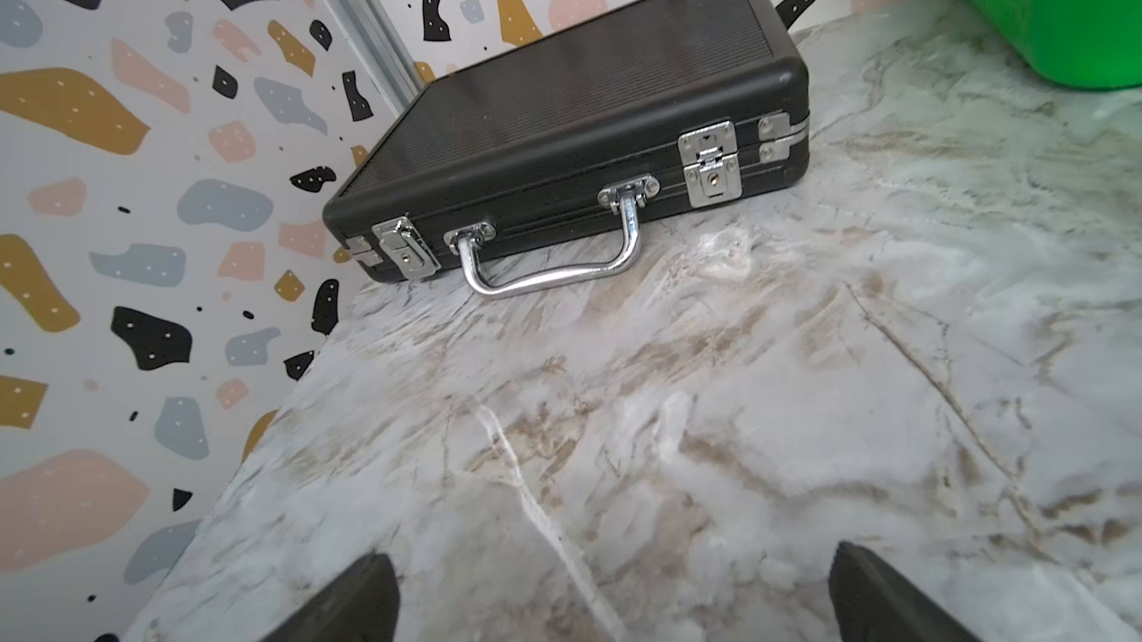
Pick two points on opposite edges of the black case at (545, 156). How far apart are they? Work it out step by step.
Physical span ≈ 28.6 cm
Edges: (337, 237), (801, 58)
Span in pixels = √((801 − 337)² + (237 − 58)²) = 497 px
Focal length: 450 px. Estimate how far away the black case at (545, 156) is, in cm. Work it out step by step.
Distance = focal length × physical span ÷ span in pixels = 450 × 28.6 ÷ 497 = 25.9 cm
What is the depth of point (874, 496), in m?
0.143
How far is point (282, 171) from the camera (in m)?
0.364
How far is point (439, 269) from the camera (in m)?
0.315
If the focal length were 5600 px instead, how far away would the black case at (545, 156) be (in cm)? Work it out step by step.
Distance = focal length × physical span ÷ span in pixels = 5600 × 28.6 ÷ 497 = 322.3 cm
